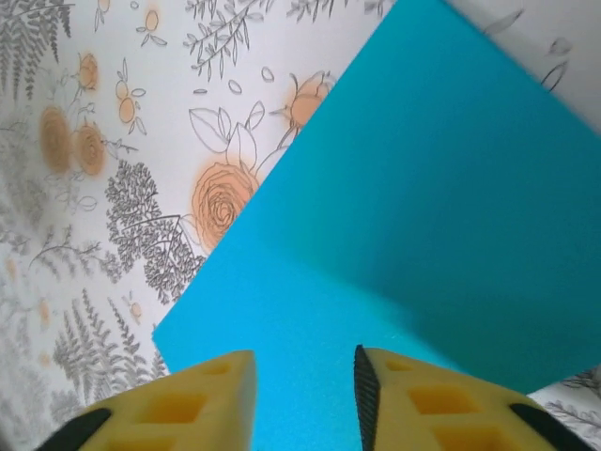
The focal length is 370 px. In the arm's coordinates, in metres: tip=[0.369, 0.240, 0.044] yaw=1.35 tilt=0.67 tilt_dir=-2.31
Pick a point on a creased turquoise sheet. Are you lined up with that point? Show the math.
Creased turquoise sheet: pixel (423, 216)
Going straight down, the gripper lands at: (361, 324)
Error right in the image ≈ 0.020 m
Error up in the image ≈ 0.036 m
Image right, in the arm's axes = (cos(yaw), sin(yaw)) = (cos(1.35), sin(1.35)) = (0.219, 0.976)
Image up, in the arm's axes = (-sin(yaw), cos(yaw)) = (-0.976, 0.219)
Move = error right × image right + error up × image up = 0.020 × (0.219, 0.976) + 0.036 × (-0.976, 0.219) = (-0.031, 0.027) m
Goal = tip + move = (0.369, 0.240) + (-0.031, 0.027) = (0.338, 0.267) m
Length of the move = √((-0.031)² + 0.027²) = 0.041 m
Lined up (within 0.02 m)? 0.041 ≥ 0.02, so no
